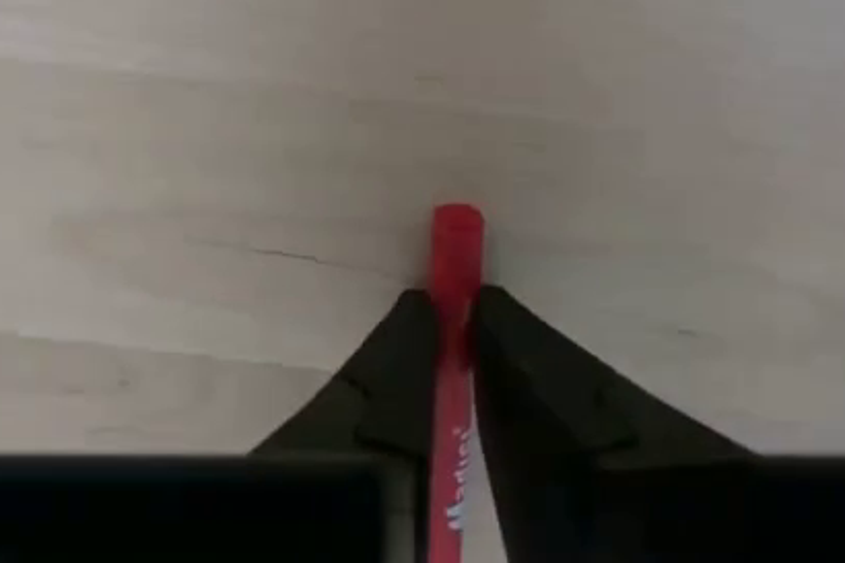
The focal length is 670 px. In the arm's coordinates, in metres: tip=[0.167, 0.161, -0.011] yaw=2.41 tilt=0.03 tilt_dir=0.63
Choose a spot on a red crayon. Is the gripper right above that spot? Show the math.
Red crayon: pixel (454, 269)
Where the gripper would land: (449, 313)
Offset right in the picture ≈ 0.001 m
Offset up in the picture ≈ 0.010 m
Picture right, in the arm's axes = (cos(yaw), sin(yaw)) = (cos(2.41), sin(2.41)) = (-0.744, 0.668)
Picture up, in the arm's axes = (-sin(yaw), cos(yaw)) = (-0.668, -0.744)
Move = offset right × picture right + offset up × picture up = 0.001 × (-0.744, 0.668) + 0.010 × (-0.668, -0.744) = (-0.007, -0.007) m
Target = tip + move = (0.167, 0.161) + (-0.007, -0.007) = (0.160, 0.154) m
Distance to move = √((-0.007)² + (-0.007)²) = 0.010 m
Lined up (within 0.02 m)? 0.010 < 0.02, so yes
